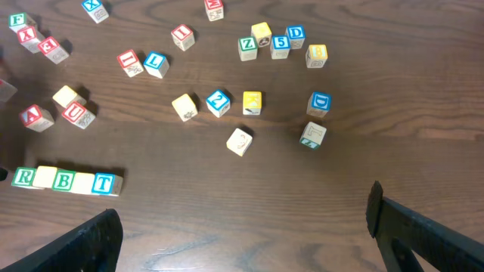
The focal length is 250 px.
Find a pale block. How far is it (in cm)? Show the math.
Pixel: (184, 105)
Endpoints: (179, 98), (191, 117)
Size in the image = √((191 − 179)² + (117 − 98)²) = 22 px
True size ≈ 3.8 cm
Distance = focal length × true size / size in the image = 250 × 3.8 / 22 = 43.2 cm
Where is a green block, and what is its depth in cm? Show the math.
Pixel: (64, 176)
Endpoints: (61, 190), (66, 171)
Size in the image = √((66 − 61)² + (190 − 171)²) = 20 px
True size ≈ 2.8 cm
Distance = focal length × true size / size in the image = 250 × 2.8 / 20 = 35.0 cm
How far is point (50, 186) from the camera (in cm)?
36.3
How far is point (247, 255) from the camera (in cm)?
36.4
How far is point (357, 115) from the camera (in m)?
0.437
